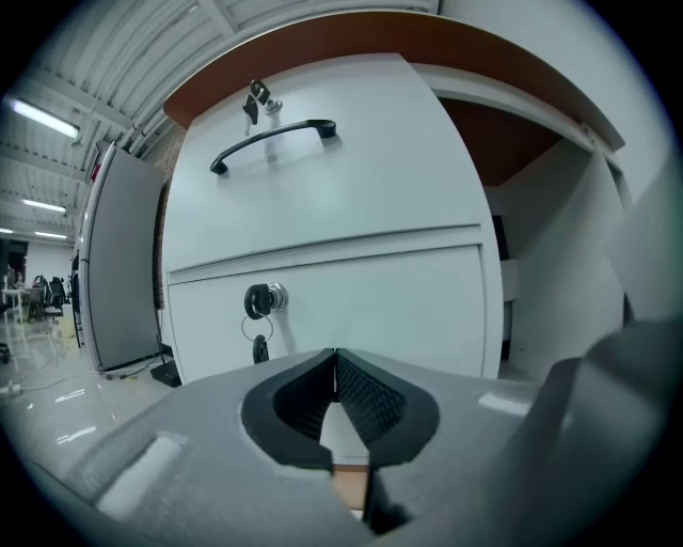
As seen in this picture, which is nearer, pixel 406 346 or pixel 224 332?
pixel 406 346

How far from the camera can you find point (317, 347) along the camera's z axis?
0.105 metres

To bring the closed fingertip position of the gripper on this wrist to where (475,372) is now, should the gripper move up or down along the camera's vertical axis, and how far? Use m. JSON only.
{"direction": "down", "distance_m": 0.022}

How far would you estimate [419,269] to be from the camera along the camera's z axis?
97 mm

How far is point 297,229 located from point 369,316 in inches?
2.98

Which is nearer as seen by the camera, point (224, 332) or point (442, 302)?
point (442, 302)

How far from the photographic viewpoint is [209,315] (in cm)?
12.0

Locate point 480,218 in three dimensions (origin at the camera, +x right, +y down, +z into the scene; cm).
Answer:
(10.1, -3.7, 8.9)

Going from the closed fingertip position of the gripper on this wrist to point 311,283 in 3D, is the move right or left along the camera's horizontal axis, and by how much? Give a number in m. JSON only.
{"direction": "left", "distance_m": 0.026}

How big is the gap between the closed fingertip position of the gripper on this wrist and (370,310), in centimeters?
3.2

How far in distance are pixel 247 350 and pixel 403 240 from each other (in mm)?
144

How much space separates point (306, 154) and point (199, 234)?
0.392 ft

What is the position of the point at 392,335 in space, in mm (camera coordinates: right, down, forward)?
(36, 43, 98)

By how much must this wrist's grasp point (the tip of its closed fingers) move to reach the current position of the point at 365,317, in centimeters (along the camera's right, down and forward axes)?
(1.0, -2.3, -0.9)

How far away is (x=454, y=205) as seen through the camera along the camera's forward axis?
9.2 centimetres

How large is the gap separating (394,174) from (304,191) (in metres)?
0.063

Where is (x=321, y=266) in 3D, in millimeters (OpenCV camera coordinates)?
(-11, -3, 107)

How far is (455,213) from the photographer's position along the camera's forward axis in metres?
0.092

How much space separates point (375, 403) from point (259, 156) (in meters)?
0.189

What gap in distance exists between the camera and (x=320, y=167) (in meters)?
0.105

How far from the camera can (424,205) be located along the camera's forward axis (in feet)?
0.311

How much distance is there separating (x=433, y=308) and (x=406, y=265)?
1.33 inches

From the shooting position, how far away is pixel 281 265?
111 millimetres

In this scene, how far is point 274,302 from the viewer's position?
103 millimetres
